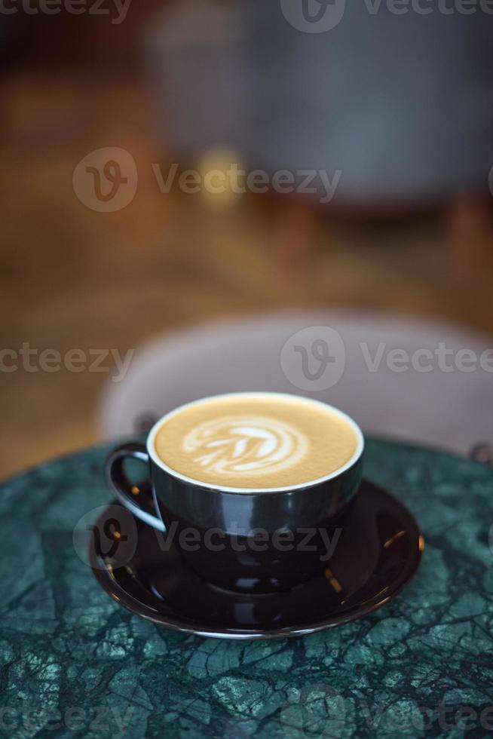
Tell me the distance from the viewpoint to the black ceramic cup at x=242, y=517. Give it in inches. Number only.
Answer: 22.3
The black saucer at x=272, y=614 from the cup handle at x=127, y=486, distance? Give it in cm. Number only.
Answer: 10.1
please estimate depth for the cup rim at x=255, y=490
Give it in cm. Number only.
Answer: 56.1
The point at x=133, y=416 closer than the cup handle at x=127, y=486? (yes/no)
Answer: No
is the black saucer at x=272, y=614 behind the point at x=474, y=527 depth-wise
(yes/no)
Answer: No
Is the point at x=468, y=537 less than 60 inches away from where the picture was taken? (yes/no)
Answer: Yes
